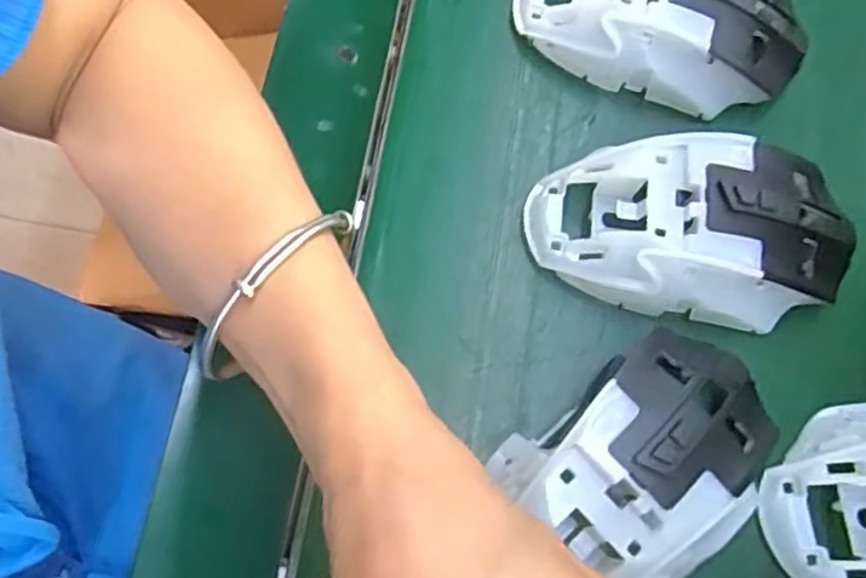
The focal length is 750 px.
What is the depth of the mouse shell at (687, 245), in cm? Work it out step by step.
Edge pixels: (528, 194), (855, 249)
Real size ≈ 12.3 cm
Size in the image = sqrt((855 - 528)^2 + (249 - 194)^2) = 332 px
Depth = focal length * real size / size in the image = 750 * 12.3 / 332 = 27.8 cm
